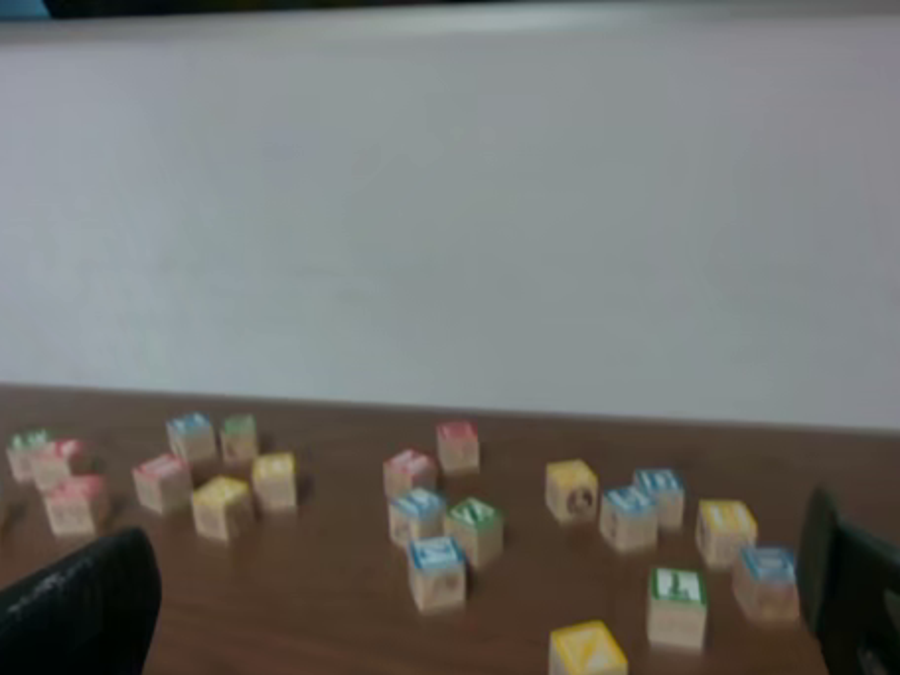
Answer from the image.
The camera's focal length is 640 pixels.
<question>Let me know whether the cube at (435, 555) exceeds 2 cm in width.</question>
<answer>yes</answer>
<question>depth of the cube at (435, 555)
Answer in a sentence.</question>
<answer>The cube at (435, 555) sits about 38.7 cm away.</answer>
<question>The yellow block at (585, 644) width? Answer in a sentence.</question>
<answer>I'd put it at 2.8 cm.</answer>
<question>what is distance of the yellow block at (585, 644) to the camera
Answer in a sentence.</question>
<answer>The camera is 31.9 cm from the yellow block at (585, 644).</answer>
